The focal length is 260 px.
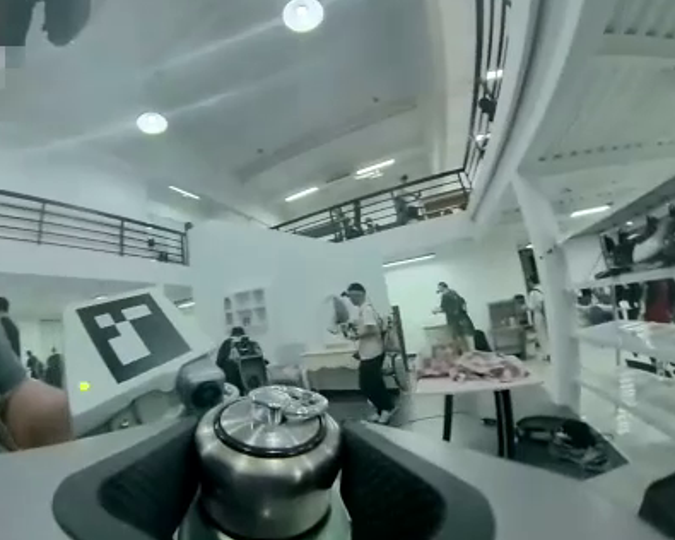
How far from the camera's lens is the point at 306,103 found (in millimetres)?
5039

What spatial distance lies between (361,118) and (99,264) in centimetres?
649.2

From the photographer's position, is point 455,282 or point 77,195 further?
point 455,282

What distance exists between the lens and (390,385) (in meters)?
3.55

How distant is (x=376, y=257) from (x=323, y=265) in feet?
2.80

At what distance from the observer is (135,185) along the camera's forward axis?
443.3 centimetres

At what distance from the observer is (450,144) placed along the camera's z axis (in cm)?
630.0

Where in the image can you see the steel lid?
[265,446]

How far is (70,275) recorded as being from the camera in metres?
2.82

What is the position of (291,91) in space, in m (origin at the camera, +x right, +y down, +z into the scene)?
(-0.742, -3.555, 4.577)

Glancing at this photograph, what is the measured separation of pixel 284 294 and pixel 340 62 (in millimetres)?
4375

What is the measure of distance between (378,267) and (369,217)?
7.484 ft

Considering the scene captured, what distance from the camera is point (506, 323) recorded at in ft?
17.99

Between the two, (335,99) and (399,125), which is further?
(399,125)

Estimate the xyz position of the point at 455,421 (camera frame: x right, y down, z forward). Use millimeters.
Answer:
(1287, 1505, 2407)

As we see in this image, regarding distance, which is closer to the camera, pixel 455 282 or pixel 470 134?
pixel 470 134

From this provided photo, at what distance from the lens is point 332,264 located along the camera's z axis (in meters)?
4.24

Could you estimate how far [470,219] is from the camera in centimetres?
500.1
